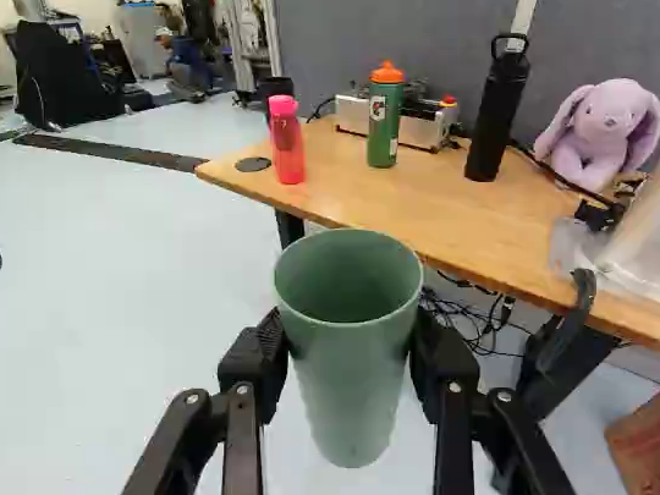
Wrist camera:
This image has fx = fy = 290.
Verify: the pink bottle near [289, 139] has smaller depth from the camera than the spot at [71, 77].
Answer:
Yes.
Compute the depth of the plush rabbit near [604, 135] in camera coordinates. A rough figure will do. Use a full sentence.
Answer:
The distance between the lens and the plush rabbit near [604, 135] is 521 mm.
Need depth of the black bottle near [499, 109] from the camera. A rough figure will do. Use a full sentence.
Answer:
From the look of it, the black bottle near [499, 109] is 551 mm from the camera.
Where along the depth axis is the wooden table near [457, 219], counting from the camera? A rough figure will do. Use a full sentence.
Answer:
The camera sees the wooden table near [457, 219] at a depth of 530 mm.
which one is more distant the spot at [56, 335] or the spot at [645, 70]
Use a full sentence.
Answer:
As for the spot at [56, 335] and the spot at [645, 70], the farther away is the spot at [56, 335].
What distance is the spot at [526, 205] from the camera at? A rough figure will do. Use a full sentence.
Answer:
The distance between the lens and the spot at [526, 205] is 556 mm.
